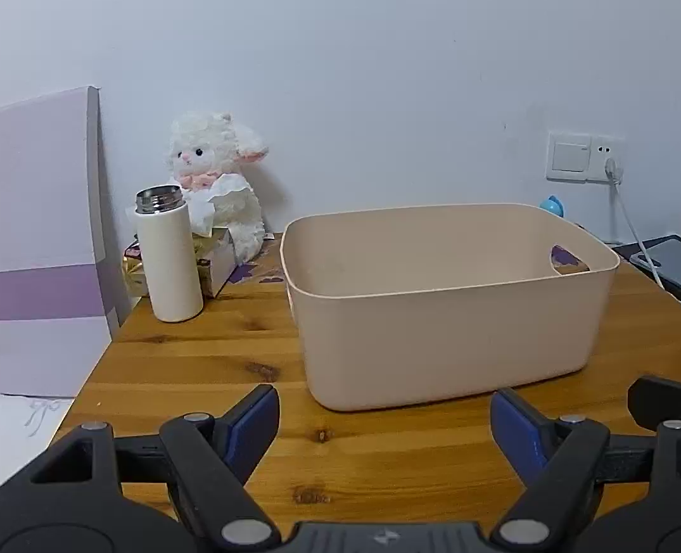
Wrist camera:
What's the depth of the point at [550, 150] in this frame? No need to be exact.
Estimated at 76 centimetres.

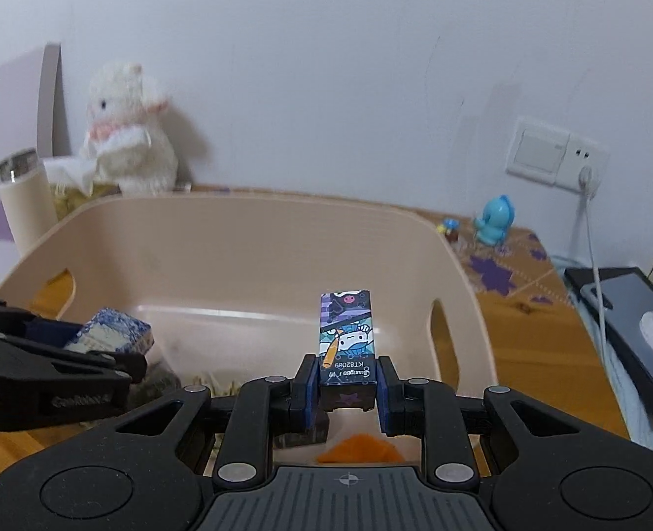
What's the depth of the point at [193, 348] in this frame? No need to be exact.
Estimated at 30 centimetres.

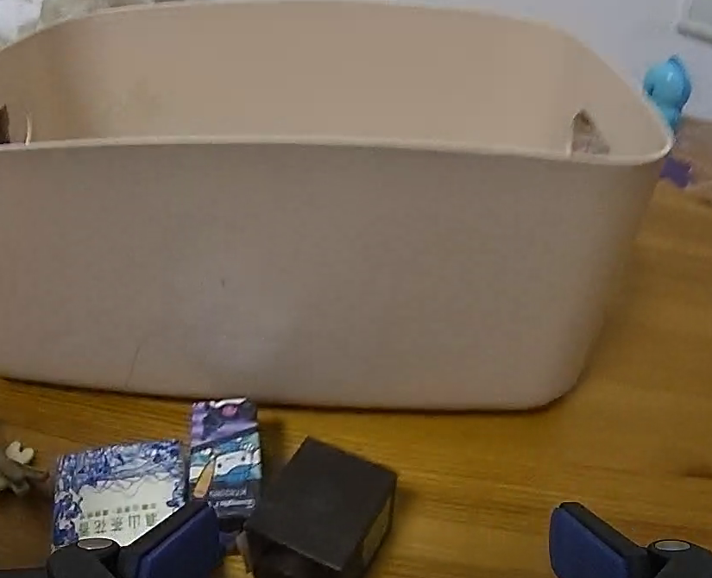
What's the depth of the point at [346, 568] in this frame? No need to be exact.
Estimated at 17 centimetres.

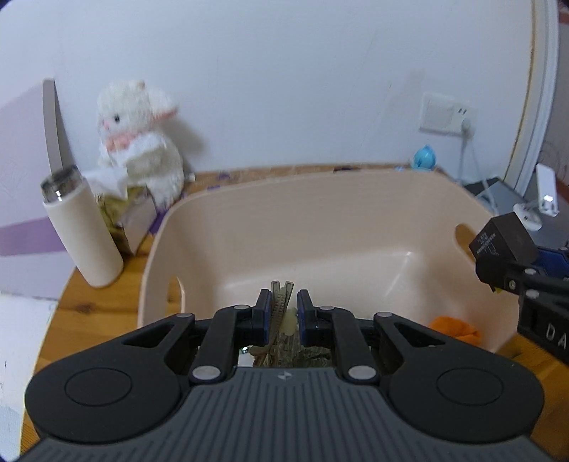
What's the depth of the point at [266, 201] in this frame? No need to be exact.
Estimated at 25 centimetres.

